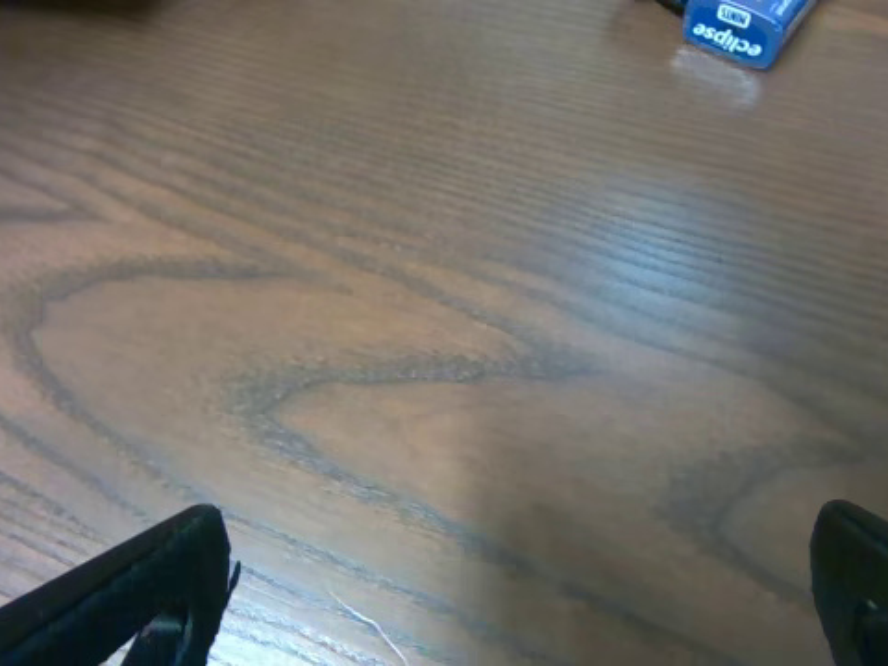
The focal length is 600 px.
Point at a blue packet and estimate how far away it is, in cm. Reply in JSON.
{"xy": [740, 28], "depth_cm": 23.2}
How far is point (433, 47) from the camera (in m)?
0.26
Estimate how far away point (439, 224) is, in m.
0.22
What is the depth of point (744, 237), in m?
0.21
